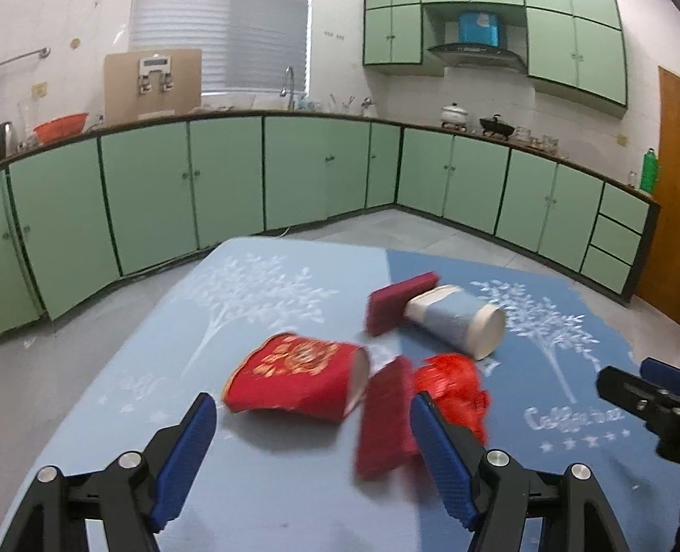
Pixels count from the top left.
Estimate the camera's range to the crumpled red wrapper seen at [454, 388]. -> approx. 18.1 centimetres
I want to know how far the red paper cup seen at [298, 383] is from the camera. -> approx. 17.6 centimetres
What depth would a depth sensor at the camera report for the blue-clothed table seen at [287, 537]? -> approx. 11.9 centimetres
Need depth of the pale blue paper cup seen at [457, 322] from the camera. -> approx. 25.4 centimetres
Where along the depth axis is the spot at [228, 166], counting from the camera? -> approx. 149.1 centimetres
